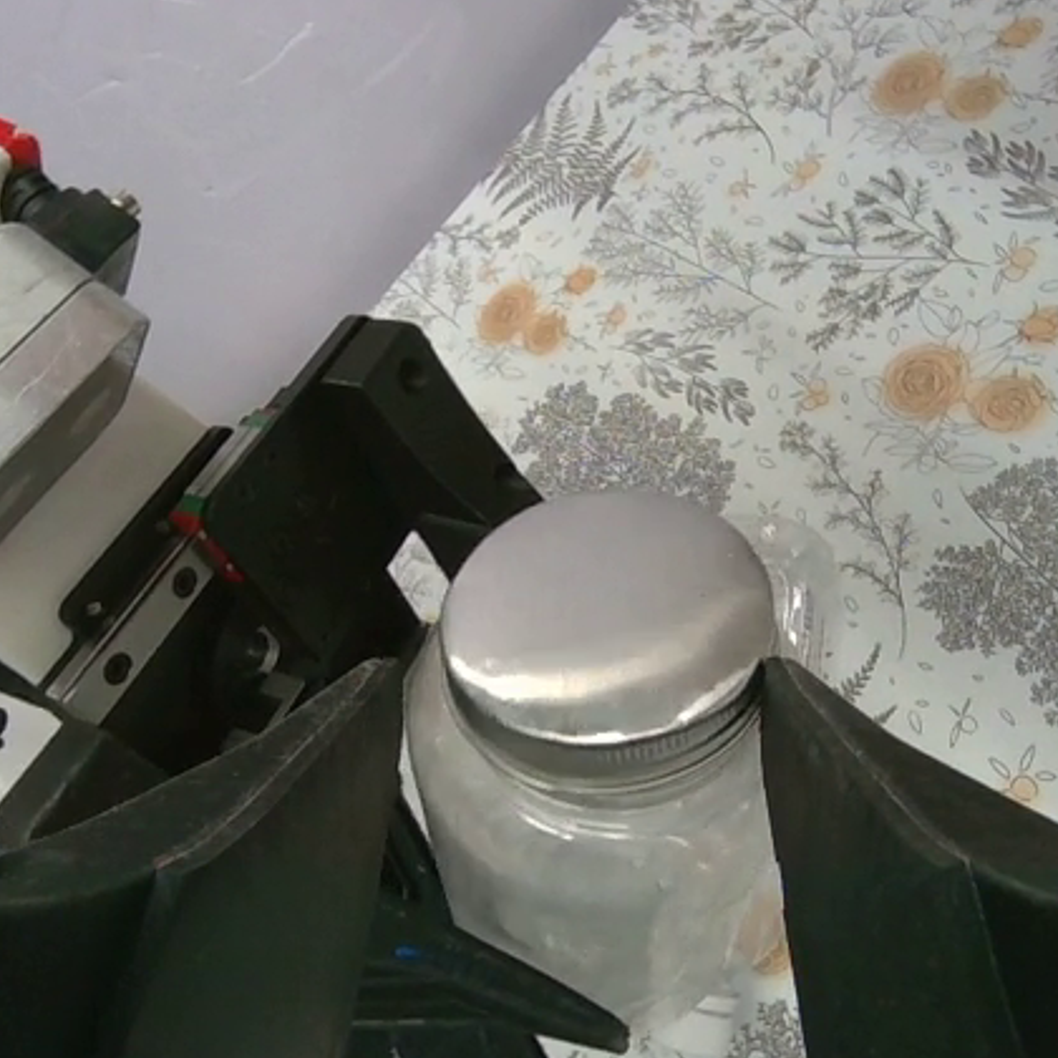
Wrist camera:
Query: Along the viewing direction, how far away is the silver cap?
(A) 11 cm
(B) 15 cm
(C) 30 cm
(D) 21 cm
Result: (B) 15 cm
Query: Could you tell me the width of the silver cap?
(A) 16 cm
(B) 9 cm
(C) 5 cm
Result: (C) 5 cm
